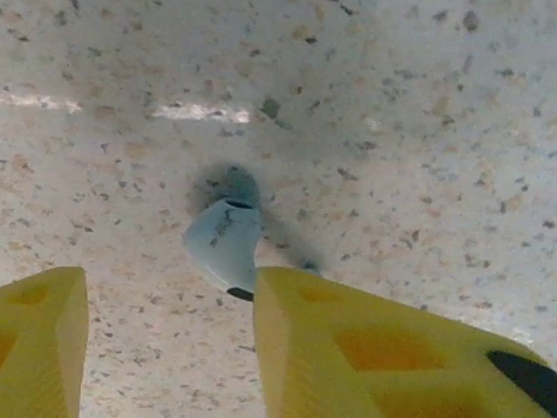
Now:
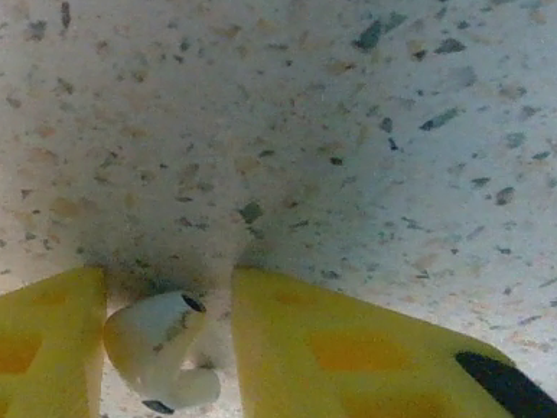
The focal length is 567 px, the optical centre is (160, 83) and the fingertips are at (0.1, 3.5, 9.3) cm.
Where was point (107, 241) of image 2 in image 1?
[178, 170]
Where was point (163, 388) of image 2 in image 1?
[238, 277]
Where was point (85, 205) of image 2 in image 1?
[148, 143]
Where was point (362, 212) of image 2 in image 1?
[358, 77]
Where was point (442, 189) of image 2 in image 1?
[412, 34]
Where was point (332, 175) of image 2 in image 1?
[315, 53]
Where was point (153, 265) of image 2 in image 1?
[221, 182]
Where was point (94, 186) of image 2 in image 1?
[147, 125]
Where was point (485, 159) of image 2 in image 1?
out of view
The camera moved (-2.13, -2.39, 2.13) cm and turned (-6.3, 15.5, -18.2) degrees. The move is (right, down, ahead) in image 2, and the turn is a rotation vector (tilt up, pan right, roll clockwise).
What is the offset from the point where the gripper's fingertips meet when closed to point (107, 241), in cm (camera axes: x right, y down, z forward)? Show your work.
Same point in image 1: (178, 170)
Lens distortion: small
Corrected for the turn = (178, 170) rotated by (6.3, -15.5, 18.2) degrees = (6, 86)
Parallax in y = 86 - 241 = -155 px
Pixels from centre = 86 - 83 = 3 px
Depth = (focal length · move down - pixels from centre · move ahead) / parallax = (567 · (-2.39) - 3 · 2.13) / (-155) = (-1355.13 - 6.39) / (-155) = -1361.52 / (-155) = 8.8 cm
Right of the camera = (x - centre x) · depth / focal length = (107 - 160) · 8.8 / 567 = -0.8 cm
Down from the camera = (y - centre y) · depth / focal length = (241 - 83) · 8.8 / 567 = 2.5 cm
From the fingertips = (right, down, depth) - fingertips = (-0.8, 2.5, 8.8) - (0.1, 3.5, 9.3) = (-0.9, -1.0, -0.5) cm
Would closing now pinch that exact spot? maybe
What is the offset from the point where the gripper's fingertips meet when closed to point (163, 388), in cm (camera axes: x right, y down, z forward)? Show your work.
Same point in image 1: (238, 277)
Lens distortion: small
Corrected for the turn = (238, 277) rotated by (6.3, -15.5, 18.2) degrees = (32, 202)
Parallax in y = 202 - 388 = -186 px
Pixels from centre = 202 - 83 = 119 px
Depth = (focal length · move down - pixels from centre · move ahead) / parallax = (567 · (-2.39) - 119 · 2.13) / (-186) = (-1355.13 - 253.47) / (-186) = -1608.6 / (-186) = 8.6 cm
Right of the camera = (x - centre x) · depth / focal length = (163 - 160) · 8.6 / 567 = 0.0 cm
Down from the camera = (y - centre y) · depth / focal length = (388 - 83) · 8.6 / 567 = 4.6 cm
From the fingertips = (right, down, depth) - fingertips = (0.0, 4.6, 8.6) - (0.1, 3.5, 9.3) = (-0.1, 1.1, -0.7) cm
Would closing now pinch that exact spot? yes
